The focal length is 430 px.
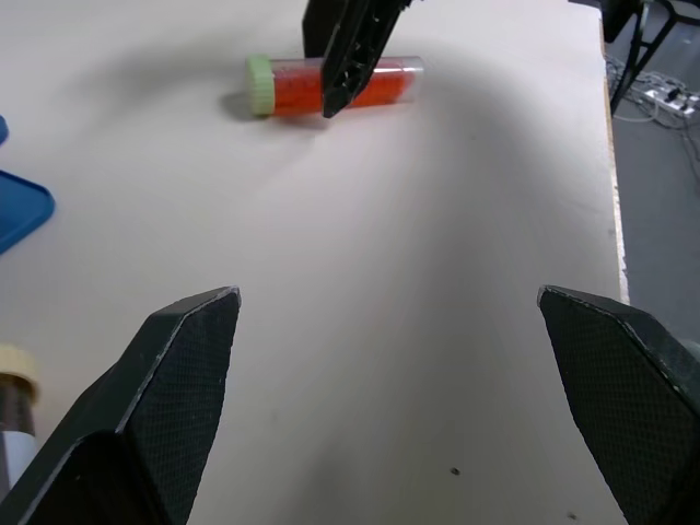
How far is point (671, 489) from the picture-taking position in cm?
6.1

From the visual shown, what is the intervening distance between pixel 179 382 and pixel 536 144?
266 millimetres

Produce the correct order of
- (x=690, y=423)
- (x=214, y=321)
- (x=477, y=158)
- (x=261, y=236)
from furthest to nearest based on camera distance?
(x=477, y=158) → (x=261, y=236) → (x=214, y=321) → (x=690, y=423)

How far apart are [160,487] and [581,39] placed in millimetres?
481

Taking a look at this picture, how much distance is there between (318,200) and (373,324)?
3.04 inches

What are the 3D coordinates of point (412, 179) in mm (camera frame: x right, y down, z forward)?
(35, -46, 234)

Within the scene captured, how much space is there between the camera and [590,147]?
27.5cm

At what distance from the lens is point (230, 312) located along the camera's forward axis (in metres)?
0.092

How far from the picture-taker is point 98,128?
240mm

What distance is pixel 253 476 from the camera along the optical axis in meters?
0.127

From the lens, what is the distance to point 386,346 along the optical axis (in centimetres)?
16.3

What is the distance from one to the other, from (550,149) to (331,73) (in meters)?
0.143

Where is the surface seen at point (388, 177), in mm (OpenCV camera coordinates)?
(22, -47, 234)

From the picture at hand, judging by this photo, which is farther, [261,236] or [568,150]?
[568,150]

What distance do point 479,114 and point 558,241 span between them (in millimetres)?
119

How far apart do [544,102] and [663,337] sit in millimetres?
288

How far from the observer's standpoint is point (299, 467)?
0.131 meters

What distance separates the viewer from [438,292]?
183mm

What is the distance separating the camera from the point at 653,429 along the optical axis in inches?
2.53

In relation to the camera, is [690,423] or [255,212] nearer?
[690,423]

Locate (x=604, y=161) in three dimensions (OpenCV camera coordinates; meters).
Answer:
(0.159, -0.064, 0.266)

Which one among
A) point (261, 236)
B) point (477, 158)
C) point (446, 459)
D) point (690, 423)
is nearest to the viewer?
point (690, 423)

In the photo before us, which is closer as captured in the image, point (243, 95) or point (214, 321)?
point (214, 321)
